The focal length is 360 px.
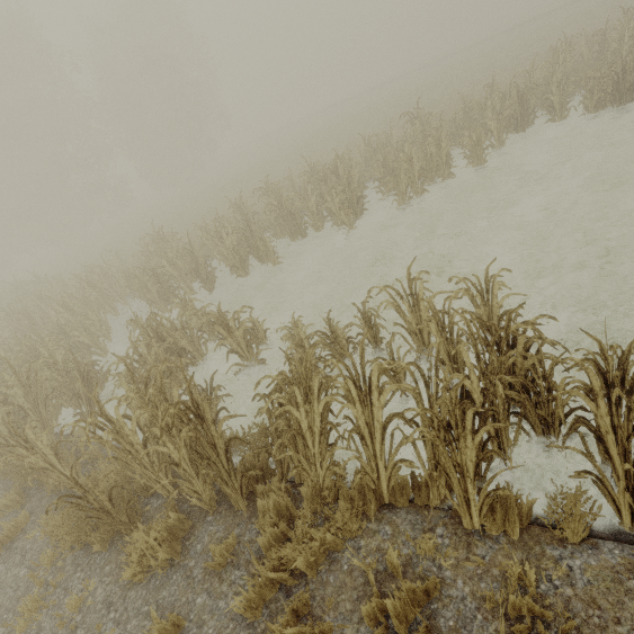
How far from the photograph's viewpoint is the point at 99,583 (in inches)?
170

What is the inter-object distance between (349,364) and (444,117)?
48.7 ft

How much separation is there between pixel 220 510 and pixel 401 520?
2.27 m

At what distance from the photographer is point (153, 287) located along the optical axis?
11417 millimetres

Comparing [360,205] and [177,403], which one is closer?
[177,403]

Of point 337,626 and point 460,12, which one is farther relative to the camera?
point 460,12

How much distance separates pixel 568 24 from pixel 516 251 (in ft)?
85.7

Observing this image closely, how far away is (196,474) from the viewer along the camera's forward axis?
4.45m

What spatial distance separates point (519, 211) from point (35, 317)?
1565 centimetres

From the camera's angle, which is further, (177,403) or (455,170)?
(455,170)

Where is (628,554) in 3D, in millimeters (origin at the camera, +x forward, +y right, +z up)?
(2653, 2436, -1852)

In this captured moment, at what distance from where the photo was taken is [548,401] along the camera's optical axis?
11.3 ft

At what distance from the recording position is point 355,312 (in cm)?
833

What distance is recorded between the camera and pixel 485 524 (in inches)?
124

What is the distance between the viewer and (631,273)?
19.1 feet

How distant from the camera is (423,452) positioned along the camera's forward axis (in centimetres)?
479

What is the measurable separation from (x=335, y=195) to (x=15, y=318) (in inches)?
485

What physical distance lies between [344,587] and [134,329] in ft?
27.1

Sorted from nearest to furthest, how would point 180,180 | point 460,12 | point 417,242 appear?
1. point 417,242
2. point 180,180
3. point 460,12

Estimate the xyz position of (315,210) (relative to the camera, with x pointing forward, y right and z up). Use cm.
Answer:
(1179, 0, 345)

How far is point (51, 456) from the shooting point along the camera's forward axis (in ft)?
18.1

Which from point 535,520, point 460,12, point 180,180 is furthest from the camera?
point 460,12
